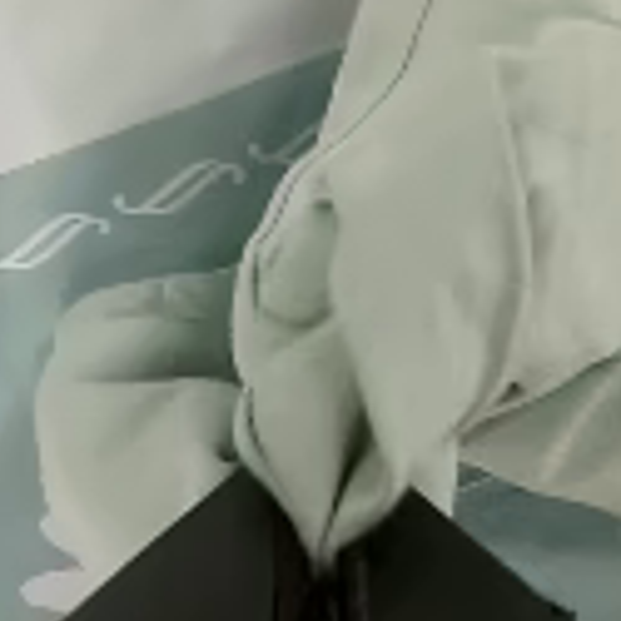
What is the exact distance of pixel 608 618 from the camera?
0.378 m

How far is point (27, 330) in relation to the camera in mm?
286

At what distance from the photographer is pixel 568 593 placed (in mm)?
369

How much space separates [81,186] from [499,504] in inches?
6.06

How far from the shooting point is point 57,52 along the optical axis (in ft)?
0.875

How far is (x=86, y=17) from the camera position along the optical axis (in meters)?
0.266

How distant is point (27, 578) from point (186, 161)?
4.55 inches

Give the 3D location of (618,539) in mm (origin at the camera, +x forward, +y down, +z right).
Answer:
(366, 70, 95)

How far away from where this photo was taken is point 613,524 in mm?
363

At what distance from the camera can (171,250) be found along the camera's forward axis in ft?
0.951

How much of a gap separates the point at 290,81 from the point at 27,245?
2.88 inches

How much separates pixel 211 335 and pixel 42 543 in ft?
0.241

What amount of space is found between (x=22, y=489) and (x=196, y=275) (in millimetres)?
70

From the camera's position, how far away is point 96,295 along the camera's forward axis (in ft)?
0.942

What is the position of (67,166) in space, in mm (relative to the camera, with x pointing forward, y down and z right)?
(276, -33, -56)

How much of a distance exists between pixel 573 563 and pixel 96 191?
0.188m

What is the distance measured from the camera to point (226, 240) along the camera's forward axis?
29.3 cm

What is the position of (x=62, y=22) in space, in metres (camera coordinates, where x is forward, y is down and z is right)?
(0.265, -0.064, -0.055)
